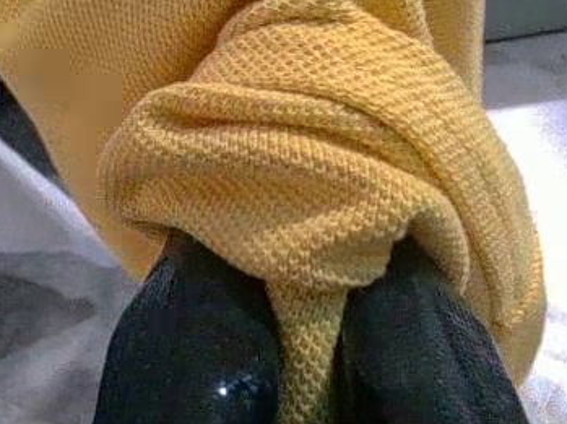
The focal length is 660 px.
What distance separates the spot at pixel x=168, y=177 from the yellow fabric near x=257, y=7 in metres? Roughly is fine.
0.02
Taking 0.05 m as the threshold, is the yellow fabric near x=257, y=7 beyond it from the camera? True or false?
true
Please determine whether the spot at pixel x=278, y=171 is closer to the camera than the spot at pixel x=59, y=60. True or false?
true
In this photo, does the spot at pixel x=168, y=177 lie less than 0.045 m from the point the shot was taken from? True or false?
false
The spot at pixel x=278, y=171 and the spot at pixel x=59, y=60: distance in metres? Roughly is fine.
0.06
